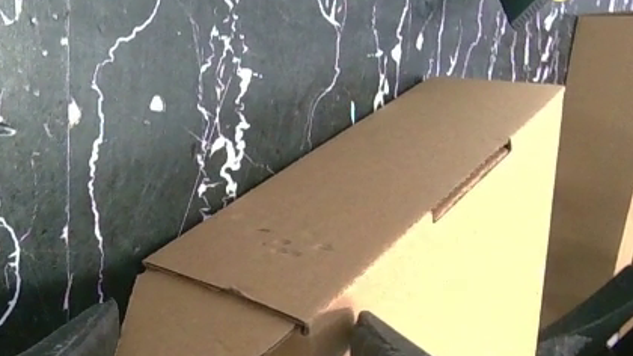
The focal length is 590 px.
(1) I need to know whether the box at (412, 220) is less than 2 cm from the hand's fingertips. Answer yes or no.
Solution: No
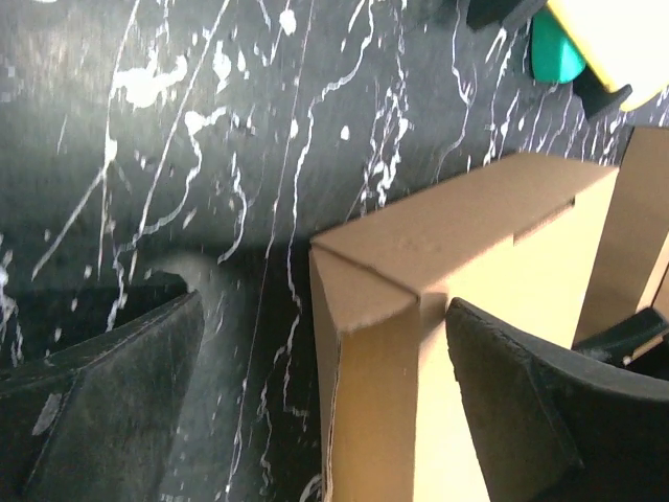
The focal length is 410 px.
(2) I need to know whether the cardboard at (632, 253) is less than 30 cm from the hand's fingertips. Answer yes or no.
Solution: No
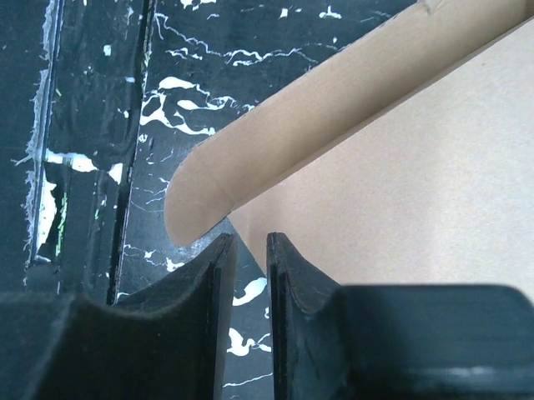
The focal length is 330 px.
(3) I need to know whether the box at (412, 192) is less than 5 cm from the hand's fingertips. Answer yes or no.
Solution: No
